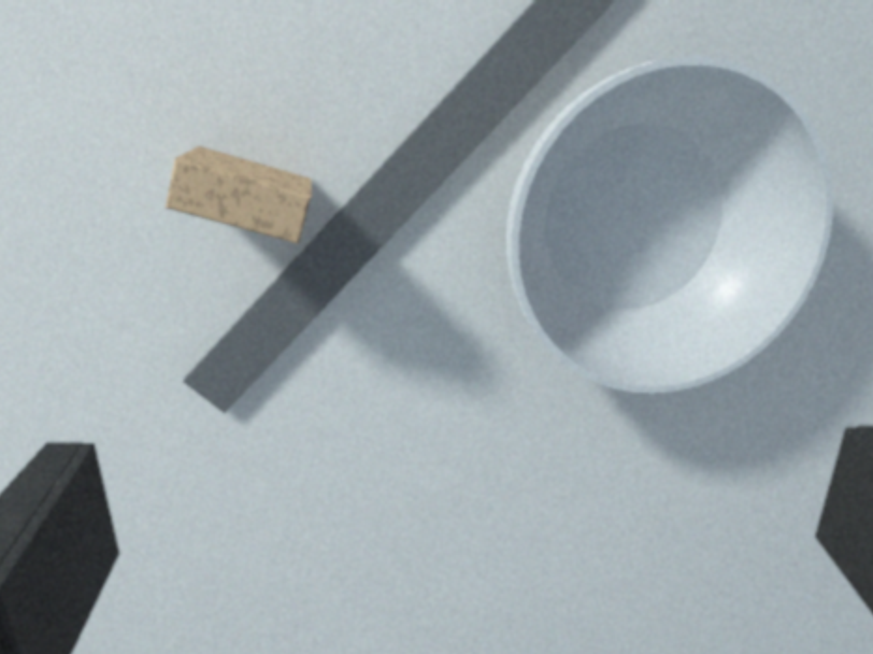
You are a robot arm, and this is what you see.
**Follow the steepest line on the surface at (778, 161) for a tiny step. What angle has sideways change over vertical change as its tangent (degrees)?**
Roughly 28 deg.

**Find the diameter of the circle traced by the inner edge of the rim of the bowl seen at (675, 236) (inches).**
Roughly 4 inches.

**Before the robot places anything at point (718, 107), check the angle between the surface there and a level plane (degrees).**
Roughly 52 deg.

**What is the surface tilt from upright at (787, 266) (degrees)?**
Roughly 15 deg.

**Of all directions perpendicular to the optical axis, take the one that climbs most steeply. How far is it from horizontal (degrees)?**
Roughly 19 deg.

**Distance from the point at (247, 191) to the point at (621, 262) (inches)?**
Roughly 6 inches.

